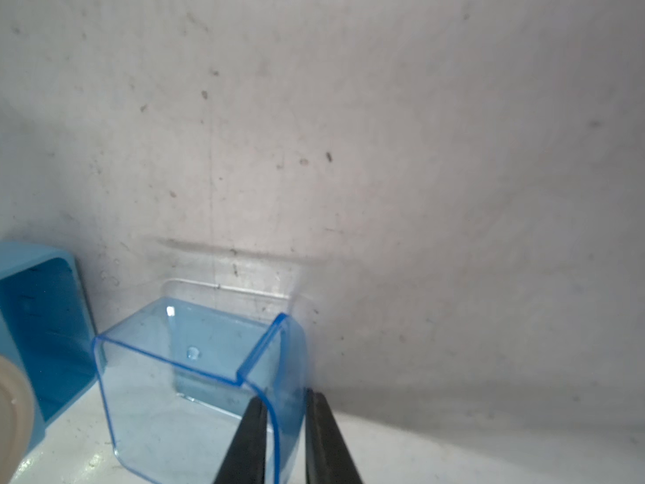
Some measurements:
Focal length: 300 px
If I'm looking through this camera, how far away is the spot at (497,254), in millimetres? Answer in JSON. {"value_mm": 77}
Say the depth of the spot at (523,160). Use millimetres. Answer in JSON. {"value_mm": 69}
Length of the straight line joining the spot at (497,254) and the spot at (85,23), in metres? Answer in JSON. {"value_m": 0.120}
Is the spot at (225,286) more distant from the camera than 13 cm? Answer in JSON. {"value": false}
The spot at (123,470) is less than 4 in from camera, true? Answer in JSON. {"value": false}
